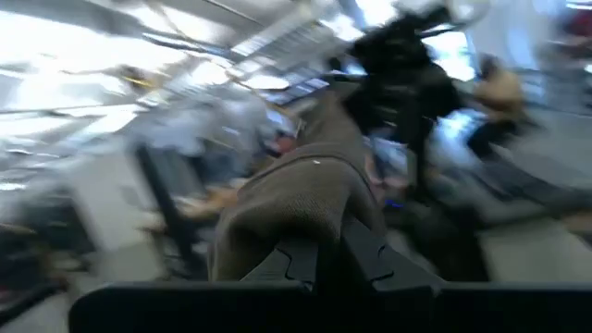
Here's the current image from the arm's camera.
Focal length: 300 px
Between the spot at (x=321, y=180) and the spot at (x=160, y=55), the object deeper in the scene is the spot at (x=160, y=55).
Between the spot at (x=129, y=305) and the spot at (x=295, y=31), the object deeper in the scene is the spot at (x=295, y=31).
Between the spot at (x=126, y=233) and the spot at (x=465, y=256), the object deeper in the scene is the spot at (x=126, y=233).
By my estimate, the spot at (x=125, y=120) is 4.1 metres from the camera.
distance from the spot at (x=160, y=55) to the spot at (x=295, y=31) is roughly 1.9 metres
As the crow flies, the spot at (x=126, y=233) to the spot at (x=125, y=120) is 1.6 metres.
